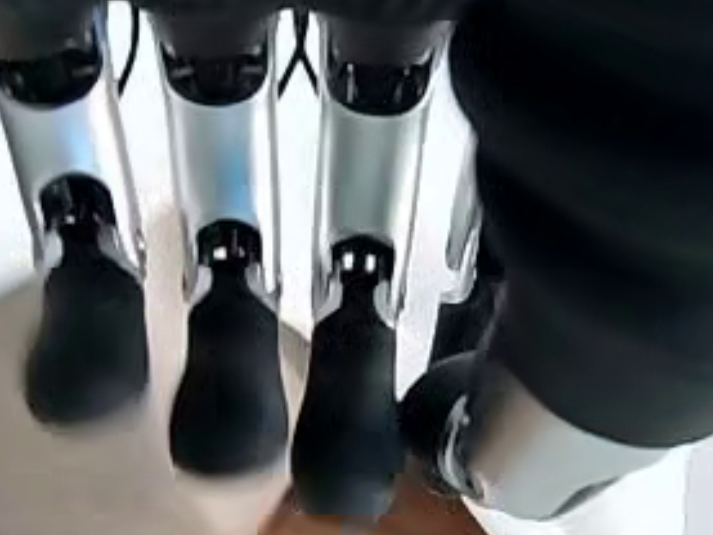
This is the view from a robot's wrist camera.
Work out how far pixel 657,402 is from the camera's viewpoint. In cm, please. Return JSON.
=> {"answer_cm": 8.1}
Please determine whether pixel 63,294 is closer to the camera than pixel 153,484. Return JSON.
=> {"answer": true}
Work out how far pixel 407,533 is from the camera's viewpoint. In cm, please. Return JSON.
=> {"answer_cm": 58.5}
Is pixel 544,502 located more distant from the camera compared to pixel 464,525? Return JSON.
=> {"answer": false}
I'm checking: pixel 202,459 further than 9.4 cm from the camera? Return JSON.
=> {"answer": true}
Please give distance of pixel 153,484 from pixel 407,533. In cm, please. Return JSON.
=> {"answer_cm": 20.1}
